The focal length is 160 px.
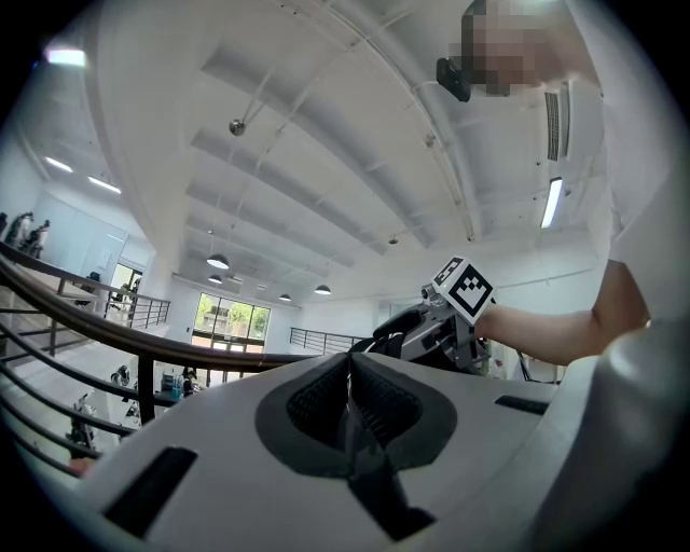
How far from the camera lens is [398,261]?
493.4 centimetres

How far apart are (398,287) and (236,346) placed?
7.565 m

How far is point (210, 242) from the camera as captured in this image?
4.579m

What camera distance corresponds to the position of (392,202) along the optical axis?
303.8cm

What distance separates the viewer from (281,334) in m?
7.268

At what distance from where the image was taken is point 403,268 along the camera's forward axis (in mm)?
4768

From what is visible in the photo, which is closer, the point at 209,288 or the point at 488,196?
the point at 488,196

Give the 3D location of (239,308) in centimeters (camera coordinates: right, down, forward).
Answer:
(-489.0, 160.9, 662.2)

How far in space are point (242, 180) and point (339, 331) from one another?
542.6 centimetres

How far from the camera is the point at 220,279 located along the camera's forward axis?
518.1cm

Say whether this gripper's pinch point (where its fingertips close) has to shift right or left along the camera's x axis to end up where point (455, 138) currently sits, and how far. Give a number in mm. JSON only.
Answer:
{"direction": "right", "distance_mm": 1390}

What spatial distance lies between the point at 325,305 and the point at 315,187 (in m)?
4.743

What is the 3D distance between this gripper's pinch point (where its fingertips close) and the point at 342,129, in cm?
270.1

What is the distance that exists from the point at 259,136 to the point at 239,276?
5251mm

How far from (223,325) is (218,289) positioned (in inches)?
66.38

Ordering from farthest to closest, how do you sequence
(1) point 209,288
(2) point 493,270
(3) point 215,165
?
(1) point 209,288 > (2) point 493,270 > (3) point 215,165

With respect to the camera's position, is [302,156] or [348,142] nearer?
[348,142]

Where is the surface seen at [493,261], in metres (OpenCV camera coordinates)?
(3.551, -0.303, 3.147)

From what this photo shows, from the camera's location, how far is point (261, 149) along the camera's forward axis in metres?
2.171

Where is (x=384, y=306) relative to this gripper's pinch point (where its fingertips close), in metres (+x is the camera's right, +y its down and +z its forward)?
(1.382, 1.151, 5.702)

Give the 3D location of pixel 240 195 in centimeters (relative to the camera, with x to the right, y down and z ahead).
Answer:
(-244.8, -182.3, 318.4)

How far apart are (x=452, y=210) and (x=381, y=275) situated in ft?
9.501

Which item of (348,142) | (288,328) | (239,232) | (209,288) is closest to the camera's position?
(348,142)

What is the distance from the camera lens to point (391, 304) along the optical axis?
5.738 m

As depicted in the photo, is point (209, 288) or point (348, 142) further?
point (209, 288)

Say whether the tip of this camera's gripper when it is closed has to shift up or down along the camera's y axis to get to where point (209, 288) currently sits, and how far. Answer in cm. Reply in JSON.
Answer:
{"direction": "down", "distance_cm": 55.4}

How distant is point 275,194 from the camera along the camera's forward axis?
3179mm
